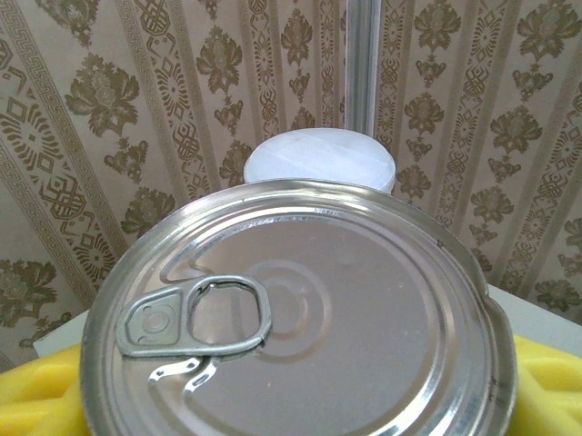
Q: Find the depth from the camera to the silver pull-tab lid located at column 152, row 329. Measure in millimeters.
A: About 70mm
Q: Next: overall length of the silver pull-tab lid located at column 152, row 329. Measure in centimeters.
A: About 3.1cm
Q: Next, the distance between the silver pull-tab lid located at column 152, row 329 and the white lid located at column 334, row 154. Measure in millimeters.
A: About 131mm
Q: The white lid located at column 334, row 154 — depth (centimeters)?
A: About 18.0cm
